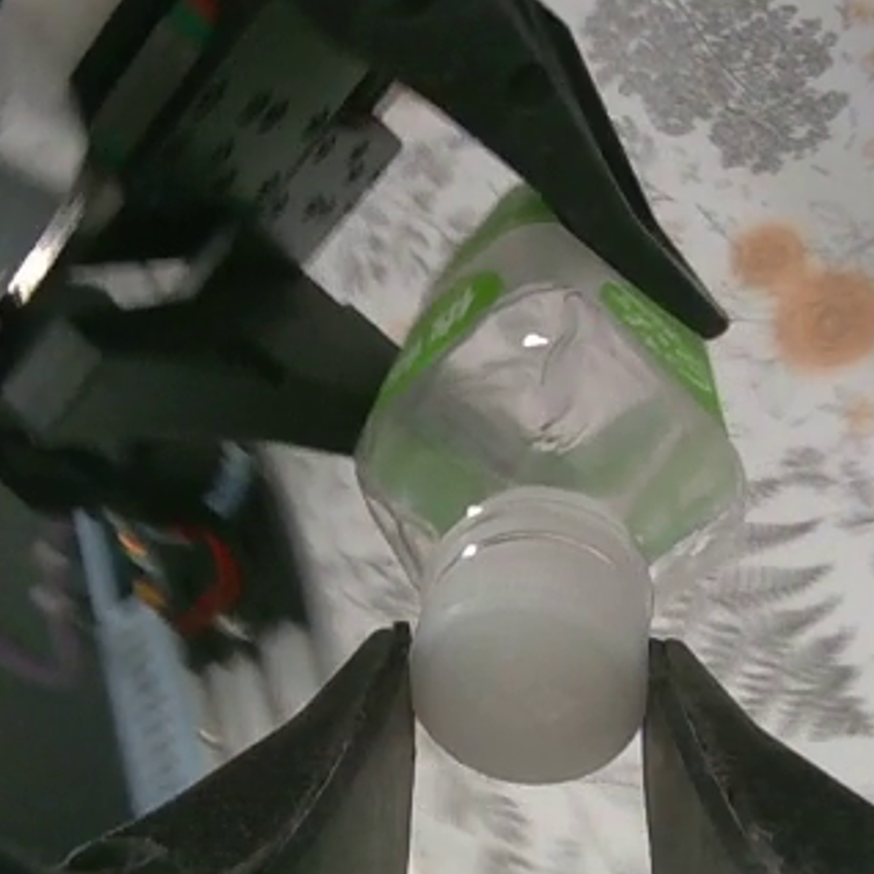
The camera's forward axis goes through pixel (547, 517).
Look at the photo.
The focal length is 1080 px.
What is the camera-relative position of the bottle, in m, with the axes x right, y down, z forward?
(-0.003, 0.000, 0.151)
